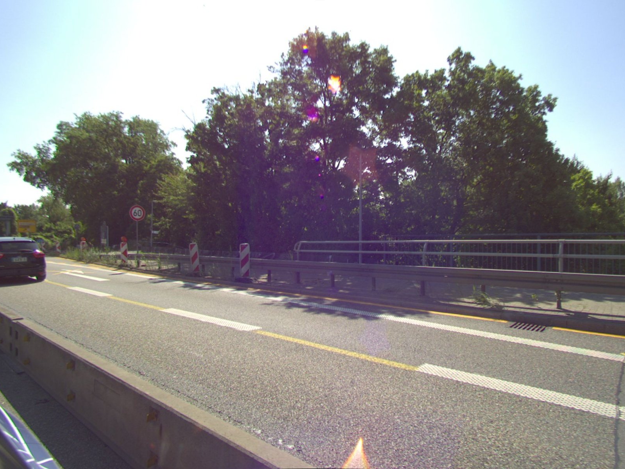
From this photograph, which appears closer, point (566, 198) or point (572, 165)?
point (566, 198)

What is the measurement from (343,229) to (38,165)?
2334 inches

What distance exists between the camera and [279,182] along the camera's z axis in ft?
55.1

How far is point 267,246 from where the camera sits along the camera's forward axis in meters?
20.1

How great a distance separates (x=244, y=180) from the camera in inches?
852

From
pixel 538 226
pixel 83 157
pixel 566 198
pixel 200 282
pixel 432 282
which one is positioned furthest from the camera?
pixel 83 157

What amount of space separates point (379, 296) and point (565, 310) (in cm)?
374

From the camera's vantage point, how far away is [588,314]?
639cm

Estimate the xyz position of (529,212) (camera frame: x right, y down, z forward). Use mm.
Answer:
(6516, -631, 11556)

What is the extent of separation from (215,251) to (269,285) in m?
13.0

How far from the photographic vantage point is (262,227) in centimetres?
1975

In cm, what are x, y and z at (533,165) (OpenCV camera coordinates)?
(704, -215, 1222)

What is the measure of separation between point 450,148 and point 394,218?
319cm

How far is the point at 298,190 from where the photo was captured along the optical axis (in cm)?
1655

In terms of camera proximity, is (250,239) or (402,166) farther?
(250,239)

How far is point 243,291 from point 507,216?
27.5 feet

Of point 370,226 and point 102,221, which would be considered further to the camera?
point 102,221

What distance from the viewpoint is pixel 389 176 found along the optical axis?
14915mm

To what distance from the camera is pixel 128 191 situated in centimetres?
4690

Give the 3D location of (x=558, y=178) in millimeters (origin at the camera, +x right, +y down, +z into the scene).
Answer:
(7525, -1677, 11725)

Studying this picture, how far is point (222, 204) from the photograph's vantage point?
869 inches

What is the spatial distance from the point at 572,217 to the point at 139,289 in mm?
13431

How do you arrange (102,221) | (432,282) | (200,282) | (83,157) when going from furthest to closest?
1. (83,157)
2. (102,221)
3. (200,282)
4. (432,282)
